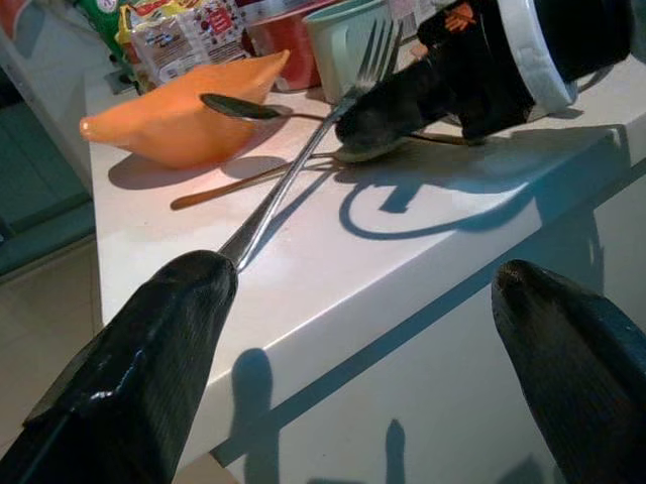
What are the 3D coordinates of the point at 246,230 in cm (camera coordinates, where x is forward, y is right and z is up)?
(24.6, -4.9, 0.6)

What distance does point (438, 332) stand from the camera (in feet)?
0.819

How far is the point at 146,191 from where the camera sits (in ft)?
1.152

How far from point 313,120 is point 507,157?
0.197 m

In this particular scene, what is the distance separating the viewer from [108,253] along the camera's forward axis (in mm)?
278

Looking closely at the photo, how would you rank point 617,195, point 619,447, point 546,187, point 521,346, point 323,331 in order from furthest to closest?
point 617,195 > point 546,187 > point 323,331 > point 521,346 > point 619,447

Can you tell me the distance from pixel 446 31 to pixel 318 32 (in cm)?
20.9

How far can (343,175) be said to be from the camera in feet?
0.889

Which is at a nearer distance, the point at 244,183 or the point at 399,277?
the point at 399,277

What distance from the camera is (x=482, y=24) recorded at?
16.3 centimetres

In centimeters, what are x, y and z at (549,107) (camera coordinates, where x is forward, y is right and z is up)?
(16.7, 8.9, 5.4)

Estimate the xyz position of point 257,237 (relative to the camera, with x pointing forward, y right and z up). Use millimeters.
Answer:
(238, -41, 2)

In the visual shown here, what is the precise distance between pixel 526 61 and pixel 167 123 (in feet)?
0.775

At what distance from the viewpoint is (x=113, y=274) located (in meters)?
0.252

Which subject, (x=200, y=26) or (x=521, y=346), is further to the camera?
(x=200, y=26)

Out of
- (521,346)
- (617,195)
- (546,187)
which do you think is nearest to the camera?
(521,346)

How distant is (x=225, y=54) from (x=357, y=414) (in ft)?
1.471

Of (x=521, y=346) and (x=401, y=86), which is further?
(x=401, y=86)

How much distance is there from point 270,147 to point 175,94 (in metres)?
0.159

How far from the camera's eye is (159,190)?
0.345 metres

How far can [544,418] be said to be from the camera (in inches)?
3.18

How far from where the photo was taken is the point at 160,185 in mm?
353

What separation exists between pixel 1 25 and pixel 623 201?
1770 mm
